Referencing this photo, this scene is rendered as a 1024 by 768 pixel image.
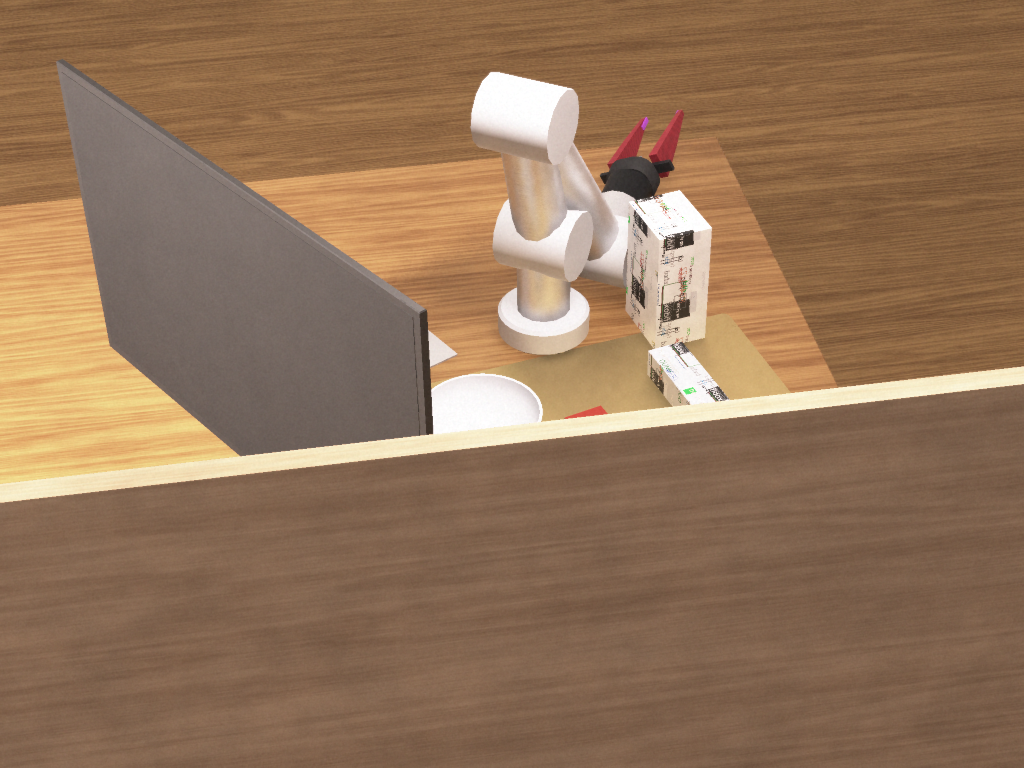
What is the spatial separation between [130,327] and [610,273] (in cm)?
58.1

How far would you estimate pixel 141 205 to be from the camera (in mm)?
1830

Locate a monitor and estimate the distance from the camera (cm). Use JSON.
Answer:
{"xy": [238, 295], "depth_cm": 174.6}

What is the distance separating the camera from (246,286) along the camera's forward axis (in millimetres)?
1724

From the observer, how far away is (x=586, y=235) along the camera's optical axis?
2131 mm

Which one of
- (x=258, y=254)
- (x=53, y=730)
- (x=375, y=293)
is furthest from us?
(x=258, y=254)

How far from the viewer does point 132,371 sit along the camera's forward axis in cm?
216.3

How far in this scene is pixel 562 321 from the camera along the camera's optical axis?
2169mm

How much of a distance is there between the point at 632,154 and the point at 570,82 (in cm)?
198.7

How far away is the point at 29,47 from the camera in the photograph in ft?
14.785

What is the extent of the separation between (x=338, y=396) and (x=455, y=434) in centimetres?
38.1

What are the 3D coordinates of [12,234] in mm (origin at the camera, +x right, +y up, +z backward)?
(-653, 196, -2397)

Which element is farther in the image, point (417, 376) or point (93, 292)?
point (93, 292)

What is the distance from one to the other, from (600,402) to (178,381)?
1.582 ft

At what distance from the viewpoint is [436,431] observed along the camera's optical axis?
6.723 feet

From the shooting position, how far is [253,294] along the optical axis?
171.9 cm

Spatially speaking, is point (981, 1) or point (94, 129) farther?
point (981, 1)

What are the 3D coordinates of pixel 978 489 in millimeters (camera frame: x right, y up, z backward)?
(359, -81, -1408)
